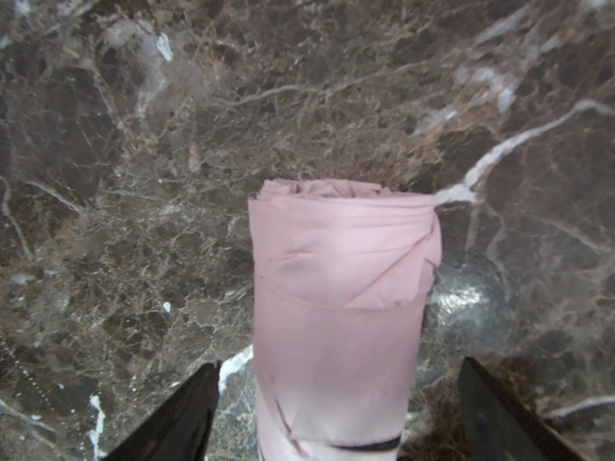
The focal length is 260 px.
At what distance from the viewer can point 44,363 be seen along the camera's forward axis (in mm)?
167

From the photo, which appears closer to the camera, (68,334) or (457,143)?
(457,143)

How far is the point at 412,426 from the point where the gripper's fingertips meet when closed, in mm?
67

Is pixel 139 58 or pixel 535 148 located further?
pixel 139 58

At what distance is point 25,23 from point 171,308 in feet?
0.493

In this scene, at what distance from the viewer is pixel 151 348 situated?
151 mm

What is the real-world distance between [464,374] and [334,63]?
0.426 feet

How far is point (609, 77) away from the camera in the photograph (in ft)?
0.302

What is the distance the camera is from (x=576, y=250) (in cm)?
10.2

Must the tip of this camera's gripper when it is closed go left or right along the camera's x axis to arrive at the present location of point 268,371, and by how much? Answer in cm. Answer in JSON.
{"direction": "left", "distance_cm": 2.5}

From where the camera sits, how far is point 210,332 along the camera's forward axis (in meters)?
0.142

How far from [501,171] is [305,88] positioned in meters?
0.091

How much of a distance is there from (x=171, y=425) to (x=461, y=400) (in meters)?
0.084

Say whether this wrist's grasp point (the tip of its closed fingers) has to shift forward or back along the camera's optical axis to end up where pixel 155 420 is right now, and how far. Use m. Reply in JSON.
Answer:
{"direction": "back", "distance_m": 0.024}

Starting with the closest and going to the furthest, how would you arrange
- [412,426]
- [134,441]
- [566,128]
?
[134,441]
[566,128]
[412,426]

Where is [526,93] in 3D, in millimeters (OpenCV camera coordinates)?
(89, -52, 98)

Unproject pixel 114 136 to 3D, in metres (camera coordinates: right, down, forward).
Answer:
(-0.096, -0.044, 0.137)

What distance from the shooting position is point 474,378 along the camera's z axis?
82 millimetres

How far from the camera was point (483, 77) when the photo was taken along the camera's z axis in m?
0.101

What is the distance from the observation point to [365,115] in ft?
0.367

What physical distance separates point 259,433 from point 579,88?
179mm

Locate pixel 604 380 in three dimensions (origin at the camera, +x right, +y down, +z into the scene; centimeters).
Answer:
(13.4, 6.3, 10.6)

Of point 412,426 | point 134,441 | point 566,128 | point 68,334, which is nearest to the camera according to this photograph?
point 134,441

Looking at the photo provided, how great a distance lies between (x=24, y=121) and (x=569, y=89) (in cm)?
25.7

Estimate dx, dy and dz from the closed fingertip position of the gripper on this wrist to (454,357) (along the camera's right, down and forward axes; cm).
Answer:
(5.8, 0.5, 2.4)

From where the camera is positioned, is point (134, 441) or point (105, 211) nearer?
point (134, 441)

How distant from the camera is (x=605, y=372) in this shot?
0.105 metres
